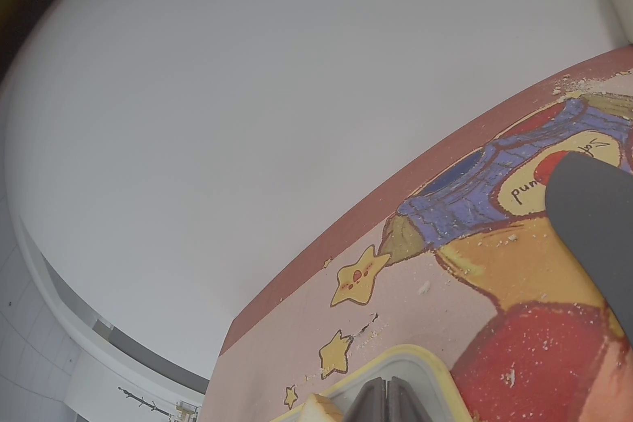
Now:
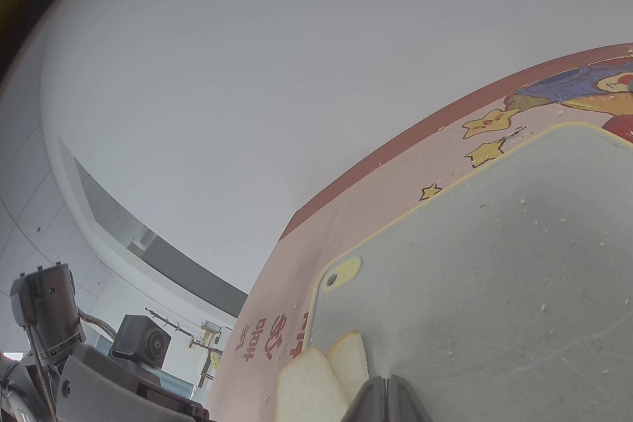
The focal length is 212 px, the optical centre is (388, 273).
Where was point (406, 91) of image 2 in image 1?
[297, 206]
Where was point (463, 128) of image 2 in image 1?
[336, 279]
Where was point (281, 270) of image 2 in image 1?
[215, 407]
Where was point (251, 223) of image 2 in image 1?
[196, 328]
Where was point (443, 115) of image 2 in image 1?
[336, 233]
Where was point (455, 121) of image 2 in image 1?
[337, 256]
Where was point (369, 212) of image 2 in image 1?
[259, 386]
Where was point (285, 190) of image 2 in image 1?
[217, 303]
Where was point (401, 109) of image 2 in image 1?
[298, 225]
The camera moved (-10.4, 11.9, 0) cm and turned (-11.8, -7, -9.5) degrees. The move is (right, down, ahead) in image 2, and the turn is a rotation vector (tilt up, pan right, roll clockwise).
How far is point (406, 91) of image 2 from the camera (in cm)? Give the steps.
In image 1: (297, 206)
Lens distortion: too large to triangulate
Estimated depth ≈ 27.4 cm
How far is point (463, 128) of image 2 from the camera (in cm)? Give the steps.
In image 1: (336, 279)
Lens distortion: too large to triangulate
Estimated depth ≈ 19.9 cm
